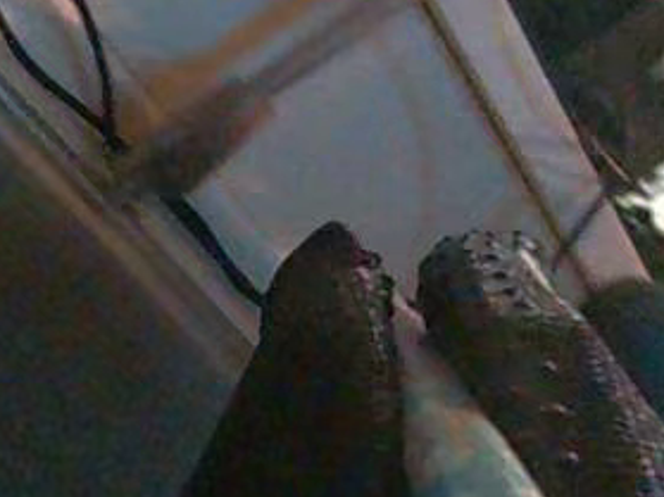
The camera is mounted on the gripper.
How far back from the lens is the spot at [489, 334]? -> I'd estimate 0.074 meters.
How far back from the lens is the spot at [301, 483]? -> I'd estimate 0.063 meters.
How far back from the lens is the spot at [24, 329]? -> I'd estimate 0.471 meters.
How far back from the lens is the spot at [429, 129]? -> I'd estimate 0.589 meters.
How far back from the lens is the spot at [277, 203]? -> I'd estimate 0.590 meters.
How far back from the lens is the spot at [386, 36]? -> I'd estimate 0.546 meters.
